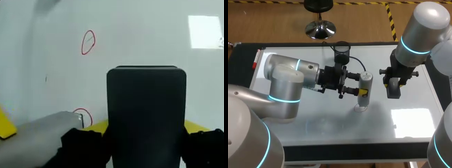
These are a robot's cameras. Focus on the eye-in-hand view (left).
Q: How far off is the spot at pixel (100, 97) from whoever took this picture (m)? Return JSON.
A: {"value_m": 0.248}
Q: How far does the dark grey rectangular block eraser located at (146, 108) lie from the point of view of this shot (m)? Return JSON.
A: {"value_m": 0.091}
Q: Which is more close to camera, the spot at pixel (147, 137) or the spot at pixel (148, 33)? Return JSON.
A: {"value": "spot at pixel (147, 137)"}
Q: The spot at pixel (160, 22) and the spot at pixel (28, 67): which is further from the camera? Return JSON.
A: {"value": "spot at pixel (28, 67)"}
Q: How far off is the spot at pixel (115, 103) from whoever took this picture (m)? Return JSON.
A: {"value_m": 0.097}
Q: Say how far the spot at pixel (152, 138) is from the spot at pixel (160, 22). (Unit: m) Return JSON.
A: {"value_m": 0.199}
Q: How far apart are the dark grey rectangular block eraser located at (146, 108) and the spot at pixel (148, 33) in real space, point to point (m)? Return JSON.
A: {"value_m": 0.171}
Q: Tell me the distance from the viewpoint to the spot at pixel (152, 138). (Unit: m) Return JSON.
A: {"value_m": 0.092}
